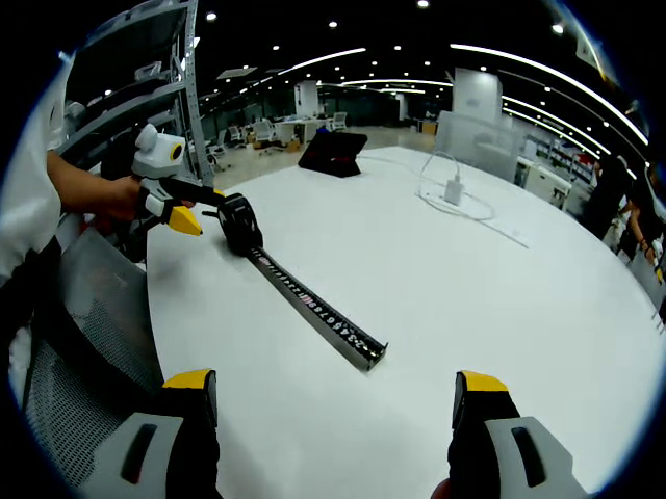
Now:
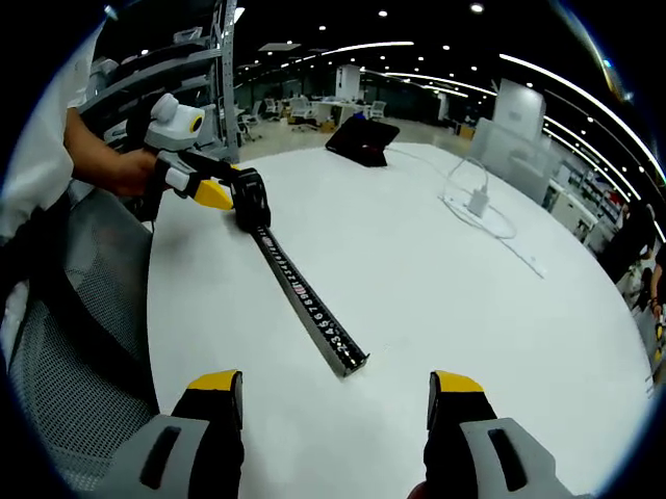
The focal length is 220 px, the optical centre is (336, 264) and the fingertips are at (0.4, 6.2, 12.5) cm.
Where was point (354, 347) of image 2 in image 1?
[371, 341]
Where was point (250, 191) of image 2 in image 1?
[239, 216]
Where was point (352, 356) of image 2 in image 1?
[371, 349]
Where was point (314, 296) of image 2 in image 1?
[322, 303]
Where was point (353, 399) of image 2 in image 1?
[380, 389]
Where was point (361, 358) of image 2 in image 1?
[380, 349]
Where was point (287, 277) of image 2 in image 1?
[292, 290]
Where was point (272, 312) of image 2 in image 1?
[278, 323]
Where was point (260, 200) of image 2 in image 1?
[250, 222]
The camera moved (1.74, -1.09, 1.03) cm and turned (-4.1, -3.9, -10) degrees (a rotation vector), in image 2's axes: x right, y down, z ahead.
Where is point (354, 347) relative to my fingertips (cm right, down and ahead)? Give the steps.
In image 1: (371, 341)
Lens distortion: small
Without the rotation = (371, 341) rotated by (4.1, 3.9, 10) degrees = (373, 331)
Shift in x = 373 - 354 = 19 px
Pixels from centre = 373 - 336 = 37 px
Depth = (focal length * move right - pixels from centre * move ahead) / shift = (220 * 1.74 - 37 * 1.03) / 19 = (382.8 - 38.11) / 19 = 344.69 / 19 = 18.1 cm
Right of the camera ~ 1.5 cm
Down from the camera ~ 7.3 cm
Offset = (right, down, depth) - fingertips = (1.5, 7.3, 18.1) - (0.4, 6.2, 12.5) = (1.1, 1.1, 5.6) cm
Between the fingers? no
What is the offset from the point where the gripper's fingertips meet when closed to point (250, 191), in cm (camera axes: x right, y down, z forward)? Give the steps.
In image 1: (239, 216)
Lens distortion: small
Without the rotation = (239, 216) rotated by (4.1, 3.9, 10) degrees = (266, 186)
Shift in x = 266 - 250 = 16 px
Pixels from centre = 266 - 336 = -70 px
Depth = (focal length * move right - pixels from centre * move ahead) / shift = (220 * 1.74 - (-70) * 1.03) / 16 = (382.8 - (-72.1)) / 16 = 454.9 / 16 = 28.4 cm
Right of the camera ~ -12.2 cm
Down from the camera ~ -10.3 cm
Offset = (right, down, depth) - fingertips = (-12.2, -10.3, 28.4) - (0.4, 6.2, 12.5) = (-12.6, -16.5, 15.9) cm
Between the fingers? no
